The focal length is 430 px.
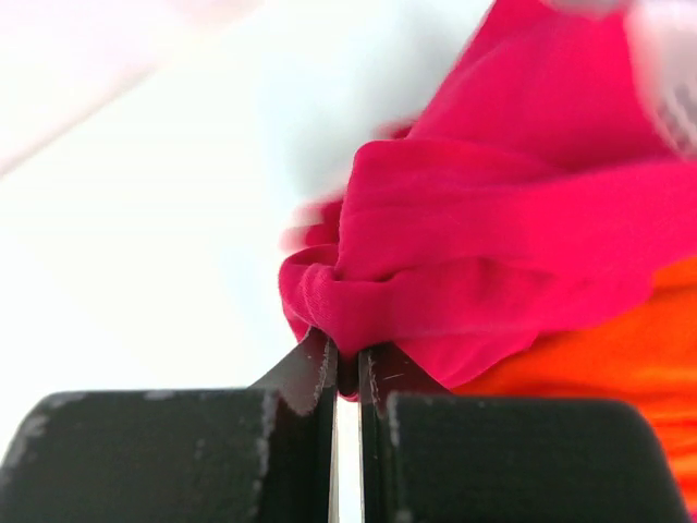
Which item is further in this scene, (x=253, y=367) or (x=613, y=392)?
(x=253, y=367)

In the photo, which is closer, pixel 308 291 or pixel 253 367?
pixel 308 291

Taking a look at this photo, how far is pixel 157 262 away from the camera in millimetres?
363

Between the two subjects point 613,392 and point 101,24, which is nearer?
point 613,392

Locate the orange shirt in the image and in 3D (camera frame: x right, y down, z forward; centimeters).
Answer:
(610, 360), at (11.6, 4.3, 19.1)

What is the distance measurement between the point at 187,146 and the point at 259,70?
8.7 cm

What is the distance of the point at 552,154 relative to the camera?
0.170 metres

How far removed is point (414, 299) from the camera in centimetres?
11.8

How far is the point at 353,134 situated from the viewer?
1.101 feet

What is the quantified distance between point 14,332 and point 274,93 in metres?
0.322

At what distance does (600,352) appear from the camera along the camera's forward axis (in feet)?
0.631

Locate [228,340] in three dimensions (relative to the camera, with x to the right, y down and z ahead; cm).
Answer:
(-10.5, 6.4, 35.7)

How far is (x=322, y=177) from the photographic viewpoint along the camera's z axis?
0.340 meters

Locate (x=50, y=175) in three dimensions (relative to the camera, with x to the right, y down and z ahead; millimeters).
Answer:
(-270, -79, 375)

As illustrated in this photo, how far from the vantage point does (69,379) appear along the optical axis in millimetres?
381

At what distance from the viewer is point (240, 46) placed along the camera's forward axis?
34.8 centimetres

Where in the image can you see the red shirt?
(479, 252)

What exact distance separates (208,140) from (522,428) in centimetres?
36.6
